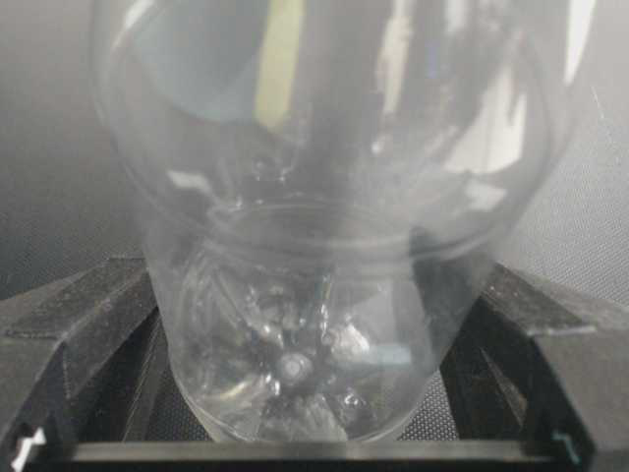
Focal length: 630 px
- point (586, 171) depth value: 185 mm
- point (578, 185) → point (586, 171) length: 6 mm
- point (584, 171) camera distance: 185 mm
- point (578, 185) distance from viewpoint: 182 mm
